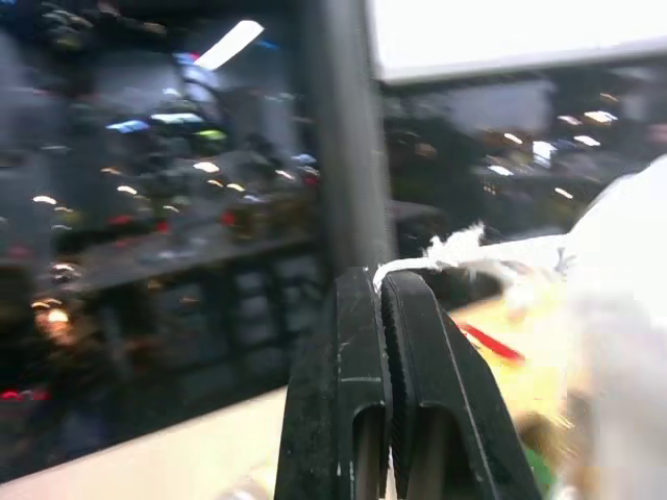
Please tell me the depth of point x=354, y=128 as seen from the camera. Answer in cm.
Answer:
The depth of point x=354, y=128 is 81.9 cm.
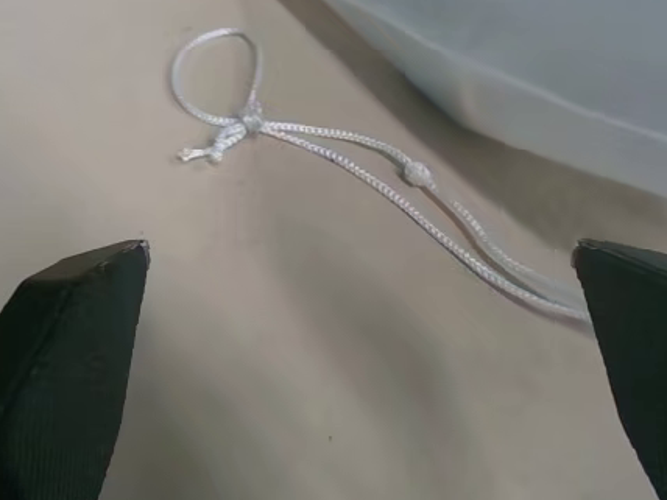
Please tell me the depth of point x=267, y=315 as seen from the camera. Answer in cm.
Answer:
The depth of point x=267, y=315 is 15.9 cm.
